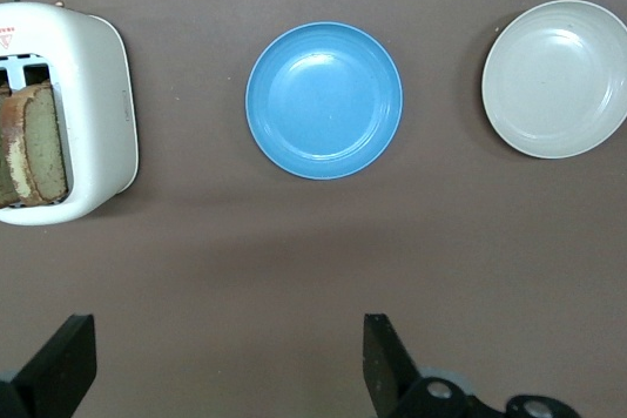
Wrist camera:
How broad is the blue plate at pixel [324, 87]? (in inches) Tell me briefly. To fit around the blue plate at pixel [324, 87], the fingers should spread 7.8 inches.
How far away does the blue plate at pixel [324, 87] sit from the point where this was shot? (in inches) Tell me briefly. The blue plate at pixel [324, 87] lies at roughly 23.3 inches from the camera.
